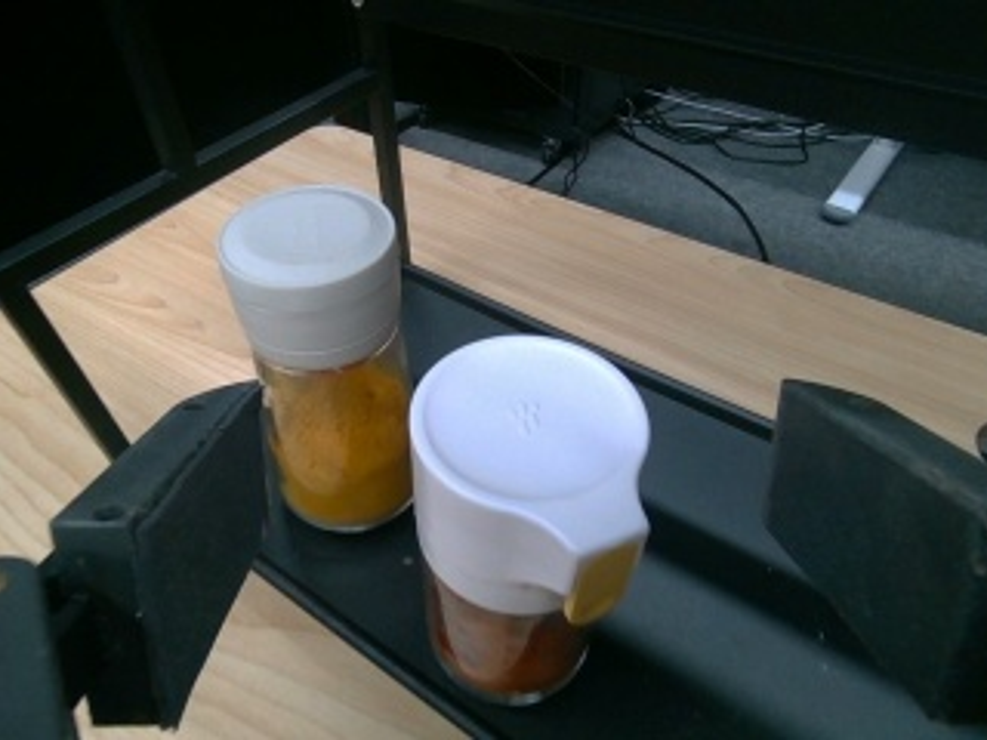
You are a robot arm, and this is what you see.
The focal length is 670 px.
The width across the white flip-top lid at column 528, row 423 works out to 50 mm.
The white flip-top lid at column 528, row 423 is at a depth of 164 mm.
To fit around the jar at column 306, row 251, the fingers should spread 50 mm.
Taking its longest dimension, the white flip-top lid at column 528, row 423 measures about 73 mm.
